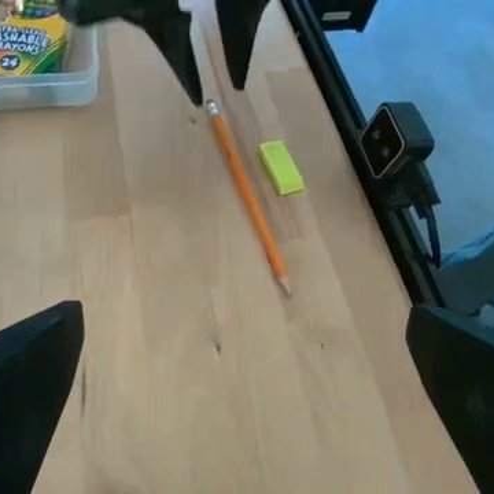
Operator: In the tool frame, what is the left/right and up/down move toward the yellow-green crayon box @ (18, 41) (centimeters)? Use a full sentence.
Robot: The sideways and vertical offset from the gripper's axis to the yellow-green crayon box @ (18, 41) is 16.4 cm left and 9.4 cm up.
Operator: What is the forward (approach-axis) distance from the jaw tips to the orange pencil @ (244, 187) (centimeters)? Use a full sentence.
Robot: The remaining forward travel before the fingers are even with the orange pencil @ (244, 187) is 25.0 cm.
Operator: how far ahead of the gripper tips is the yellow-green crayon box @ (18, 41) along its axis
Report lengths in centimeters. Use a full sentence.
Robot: Only counting the approach direction, the yellow-green crayon box @ (18, 41) is forward of the fingertip plane by 30.3 cm.
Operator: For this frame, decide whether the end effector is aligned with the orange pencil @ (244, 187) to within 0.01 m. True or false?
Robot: False.
